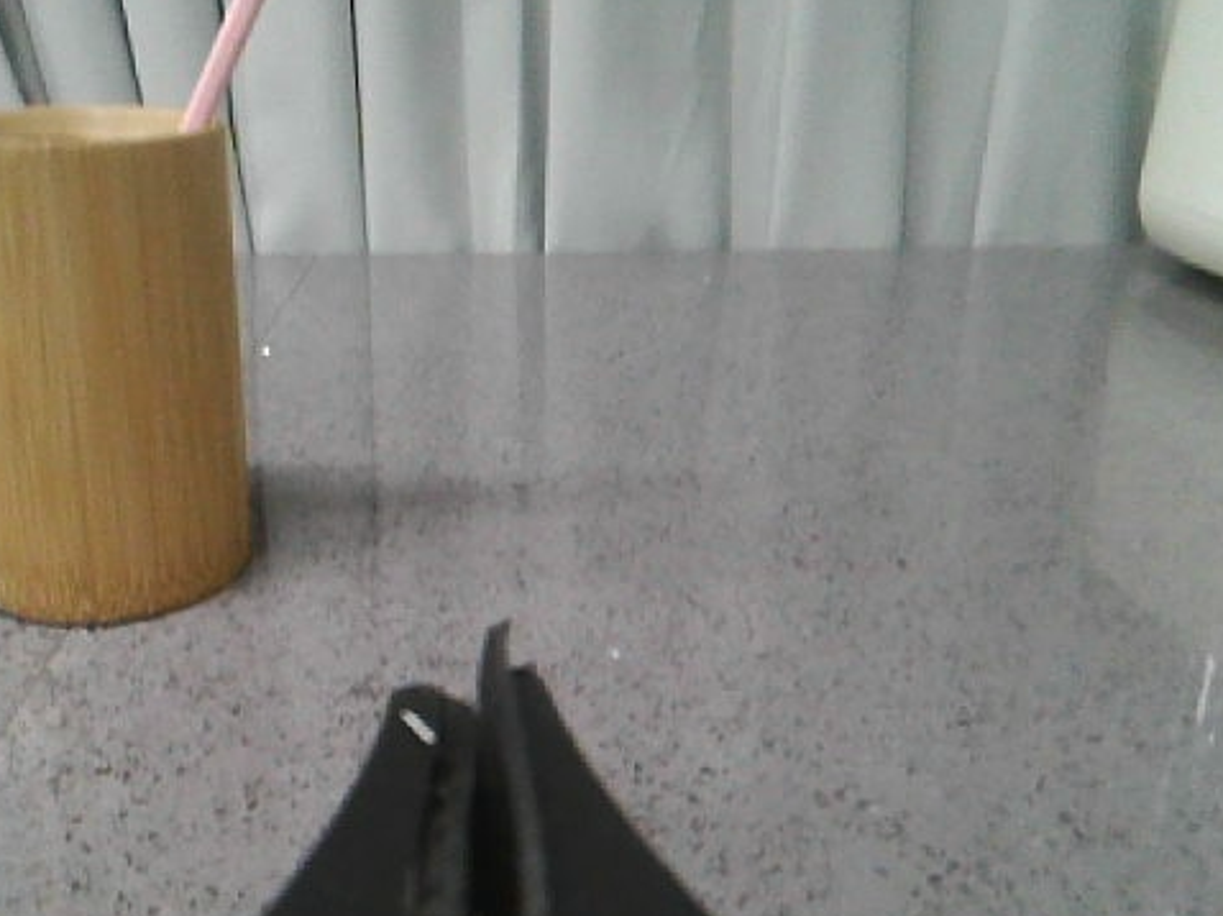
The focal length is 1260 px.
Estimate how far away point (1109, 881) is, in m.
0.25
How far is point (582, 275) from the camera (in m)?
0.72
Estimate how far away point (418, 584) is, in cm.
36.9
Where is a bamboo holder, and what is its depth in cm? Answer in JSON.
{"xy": [78, 223], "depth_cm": 31.3}
